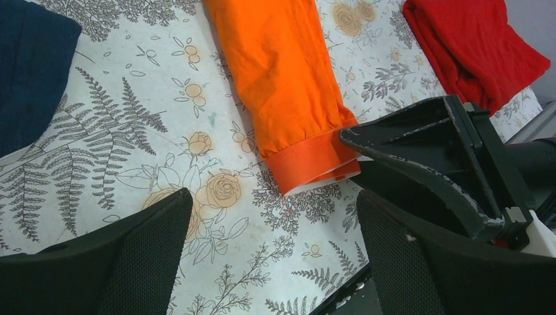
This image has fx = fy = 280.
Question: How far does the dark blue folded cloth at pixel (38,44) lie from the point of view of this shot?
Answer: 166 mm

